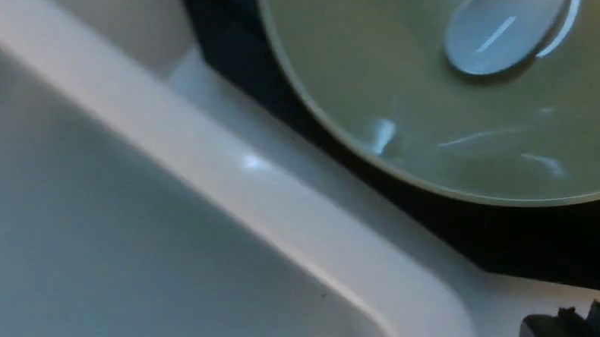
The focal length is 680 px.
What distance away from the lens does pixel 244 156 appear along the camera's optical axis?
0.672 feet

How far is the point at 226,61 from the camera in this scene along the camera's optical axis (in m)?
0.334

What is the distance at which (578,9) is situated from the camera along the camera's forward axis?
1.072ft

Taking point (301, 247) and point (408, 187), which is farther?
point (408, 187)

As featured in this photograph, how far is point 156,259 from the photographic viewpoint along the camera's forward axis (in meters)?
0.347

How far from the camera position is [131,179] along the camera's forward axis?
355 mm

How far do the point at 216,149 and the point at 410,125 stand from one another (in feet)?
0.401

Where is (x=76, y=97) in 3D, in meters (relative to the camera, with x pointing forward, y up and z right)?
(0.217, 0.022, -0.070)

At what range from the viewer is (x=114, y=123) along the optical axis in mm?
213

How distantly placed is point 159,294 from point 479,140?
173mm

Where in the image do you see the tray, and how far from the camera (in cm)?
(557, 254), 31.3 cm

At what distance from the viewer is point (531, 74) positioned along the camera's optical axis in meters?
0.326

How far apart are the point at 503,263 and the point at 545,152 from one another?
5.8 cm

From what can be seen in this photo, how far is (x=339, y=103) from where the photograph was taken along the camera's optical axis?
0.910 ft

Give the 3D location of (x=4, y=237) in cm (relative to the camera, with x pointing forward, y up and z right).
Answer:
(36.1, -3.6, -15.3)

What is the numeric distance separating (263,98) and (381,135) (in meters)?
0.072
